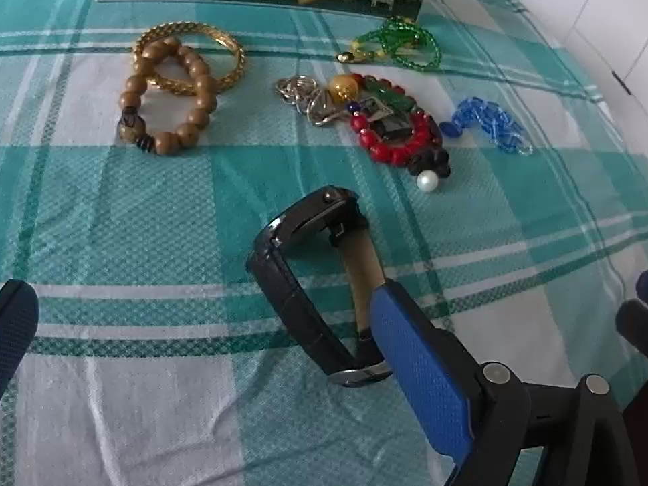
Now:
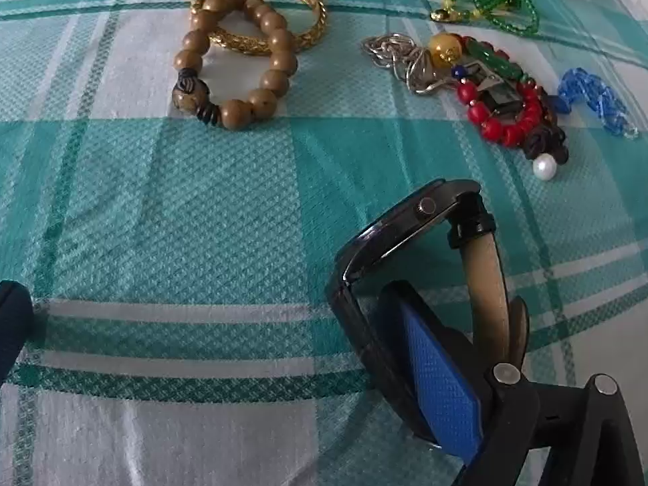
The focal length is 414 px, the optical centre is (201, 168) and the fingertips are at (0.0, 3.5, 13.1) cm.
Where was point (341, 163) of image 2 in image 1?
[249, 181]
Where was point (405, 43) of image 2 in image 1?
[308, 84]
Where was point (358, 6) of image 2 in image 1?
[274, 51]
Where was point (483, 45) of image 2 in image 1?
[381, 82]
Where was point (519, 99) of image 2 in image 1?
[409, 127]
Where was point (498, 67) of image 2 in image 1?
[391, 100]
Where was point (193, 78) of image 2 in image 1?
[133, 114]
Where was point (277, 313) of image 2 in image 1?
[199, 291]
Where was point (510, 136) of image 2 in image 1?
[396, 157]
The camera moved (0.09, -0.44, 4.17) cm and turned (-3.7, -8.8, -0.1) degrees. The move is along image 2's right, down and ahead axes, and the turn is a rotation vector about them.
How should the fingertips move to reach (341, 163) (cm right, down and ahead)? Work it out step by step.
In image 1: (249, 181)
Lens distortion: too large to triangulate
Estimated depth ≈ 13.9 cm
Right of the camera ≈ 4.9 cm
Down from the camera ≈ -0.2 cm
Offset = (right, down, depth) − fingertips = (4.9, -0.2, 13.9) − (0.0, 3.5, 13.1) = (4.9, -3.7, 0.8) cm
Between the fingers? no
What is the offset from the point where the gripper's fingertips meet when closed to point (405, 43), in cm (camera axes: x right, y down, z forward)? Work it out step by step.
In image 1: (308, 84)
Lens distortion: too large to triangulate
Estimated depth ≈ 16.6 cm
Right of the camera ≈ 9.3 cm
Down from the camera ≈ -5.7 cm
Offset = (right, down, depth) − fingertips = (9.3, -5.7, 16.6) − (0.0, 3.5, 13.1) = (9.3, -9.2, 3.5) cm
Between the fingers? no
